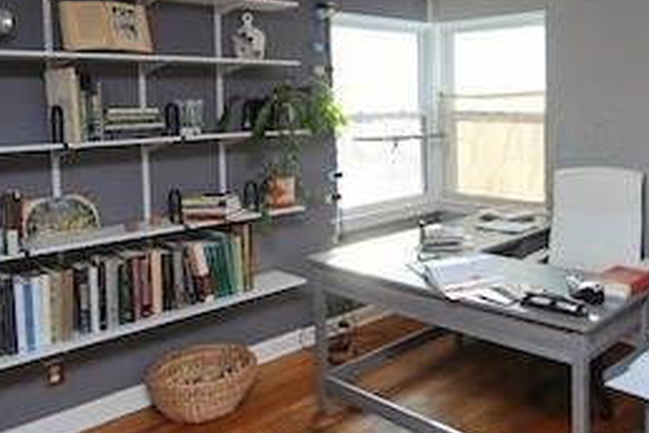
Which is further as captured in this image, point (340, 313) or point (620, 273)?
point (340, 313)

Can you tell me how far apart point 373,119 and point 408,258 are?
1.56 m

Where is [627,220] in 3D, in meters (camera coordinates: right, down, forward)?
(1.53, 0.02, 3.00)

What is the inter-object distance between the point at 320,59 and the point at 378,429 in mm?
2101

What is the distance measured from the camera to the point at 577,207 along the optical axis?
319 centimetres

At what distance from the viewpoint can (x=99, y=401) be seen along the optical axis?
338cm

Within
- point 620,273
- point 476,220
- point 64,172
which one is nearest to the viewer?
point 620,273

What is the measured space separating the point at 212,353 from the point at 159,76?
1410mm

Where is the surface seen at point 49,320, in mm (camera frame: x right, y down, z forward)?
(-1081, 401, 3044)

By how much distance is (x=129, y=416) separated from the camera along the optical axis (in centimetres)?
342

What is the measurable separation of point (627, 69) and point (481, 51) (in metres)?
1.18

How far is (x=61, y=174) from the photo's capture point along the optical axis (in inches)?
125

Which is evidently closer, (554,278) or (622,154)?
(554,278)

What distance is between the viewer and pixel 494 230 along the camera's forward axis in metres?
3.57

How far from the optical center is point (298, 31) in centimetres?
377

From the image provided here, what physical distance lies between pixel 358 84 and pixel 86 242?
1.94 metres

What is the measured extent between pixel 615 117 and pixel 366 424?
212 cm

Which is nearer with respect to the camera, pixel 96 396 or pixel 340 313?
pixel 96 396

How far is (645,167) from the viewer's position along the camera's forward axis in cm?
331

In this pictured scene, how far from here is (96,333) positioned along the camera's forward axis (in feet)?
10.2

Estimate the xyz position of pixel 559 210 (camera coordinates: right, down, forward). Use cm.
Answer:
(127, -3, 327)

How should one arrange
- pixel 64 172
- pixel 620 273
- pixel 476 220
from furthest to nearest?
pixel 476 220 → pixel 64 172 → pixel 620 273

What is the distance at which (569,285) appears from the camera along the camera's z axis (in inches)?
93.2
